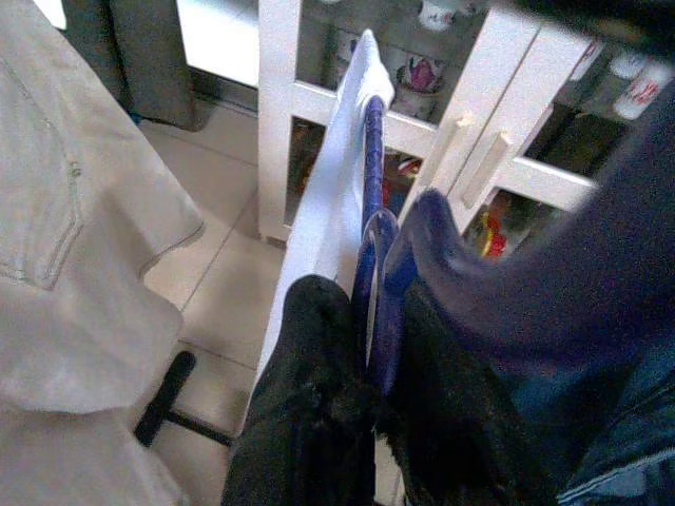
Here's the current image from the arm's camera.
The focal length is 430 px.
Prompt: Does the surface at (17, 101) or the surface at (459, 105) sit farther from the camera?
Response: surface at (459, 105)

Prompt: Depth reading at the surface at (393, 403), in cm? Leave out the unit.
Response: 6.9

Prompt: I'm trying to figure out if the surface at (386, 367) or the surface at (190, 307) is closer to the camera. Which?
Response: surface at (386, 367)

